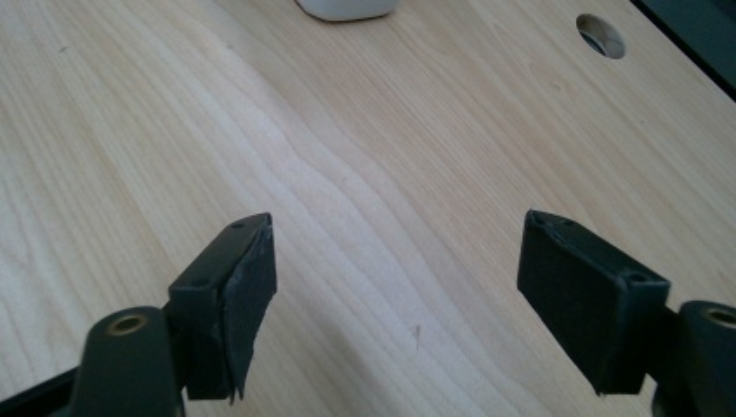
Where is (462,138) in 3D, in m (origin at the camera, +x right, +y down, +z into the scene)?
(0.055, -0.041, 0.217)

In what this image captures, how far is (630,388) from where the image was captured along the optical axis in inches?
2.70

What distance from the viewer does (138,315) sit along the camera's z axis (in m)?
0.06

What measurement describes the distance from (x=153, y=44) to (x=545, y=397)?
24.6 centimetres

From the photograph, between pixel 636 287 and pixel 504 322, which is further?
pixel 504 322

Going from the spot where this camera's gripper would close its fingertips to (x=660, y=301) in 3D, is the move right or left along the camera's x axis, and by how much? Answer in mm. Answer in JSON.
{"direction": "right", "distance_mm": 41}

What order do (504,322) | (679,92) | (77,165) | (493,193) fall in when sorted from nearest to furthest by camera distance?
(77,165), (504,322), (493,193), (679,92)

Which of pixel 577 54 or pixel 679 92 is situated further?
pixel 679 92

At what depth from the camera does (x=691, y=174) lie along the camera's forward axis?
0.27 meters

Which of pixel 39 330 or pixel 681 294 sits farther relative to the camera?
pixel 681 294

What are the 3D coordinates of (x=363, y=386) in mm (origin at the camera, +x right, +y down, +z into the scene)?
(-1, 69, 147)

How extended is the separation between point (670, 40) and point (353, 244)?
402 millimetres

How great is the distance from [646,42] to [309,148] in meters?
0.34

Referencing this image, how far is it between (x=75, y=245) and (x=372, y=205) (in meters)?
0.12

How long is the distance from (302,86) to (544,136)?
15.4 cm

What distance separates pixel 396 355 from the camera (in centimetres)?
15.6

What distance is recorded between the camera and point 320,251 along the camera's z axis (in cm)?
16.4

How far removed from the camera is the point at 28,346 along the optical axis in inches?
4.77

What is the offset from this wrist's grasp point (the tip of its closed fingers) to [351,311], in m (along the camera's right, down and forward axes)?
(-0.015, 0.034, 0.045)

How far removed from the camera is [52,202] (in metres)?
0.14

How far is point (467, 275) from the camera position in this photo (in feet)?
0.60

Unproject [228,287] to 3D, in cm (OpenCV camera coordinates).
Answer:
(-2.5, 1.4, 6.7)

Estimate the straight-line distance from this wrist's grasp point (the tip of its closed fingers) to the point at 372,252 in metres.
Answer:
0.06

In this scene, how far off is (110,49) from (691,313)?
222 mm

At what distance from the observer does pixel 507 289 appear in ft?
0.61

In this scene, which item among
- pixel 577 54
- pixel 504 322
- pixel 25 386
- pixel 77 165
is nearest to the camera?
pixel 25 386

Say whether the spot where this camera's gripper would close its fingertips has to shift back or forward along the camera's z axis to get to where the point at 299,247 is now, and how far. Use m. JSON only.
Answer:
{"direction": "forward", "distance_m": 0.049}
